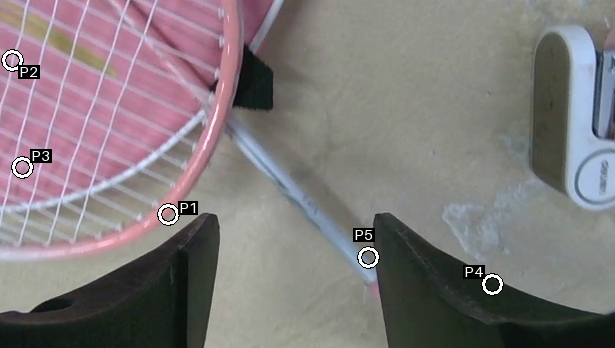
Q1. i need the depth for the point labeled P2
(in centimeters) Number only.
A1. 15.8

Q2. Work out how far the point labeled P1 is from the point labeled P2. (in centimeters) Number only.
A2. 8.0

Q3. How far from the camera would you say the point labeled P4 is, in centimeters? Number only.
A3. 8.7

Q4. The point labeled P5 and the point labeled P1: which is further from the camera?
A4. point labeled P5

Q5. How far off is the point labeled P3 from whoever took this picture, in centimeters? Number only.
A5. 16.7

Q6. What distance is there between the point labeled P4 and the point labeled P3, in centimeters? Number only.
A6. 16.8

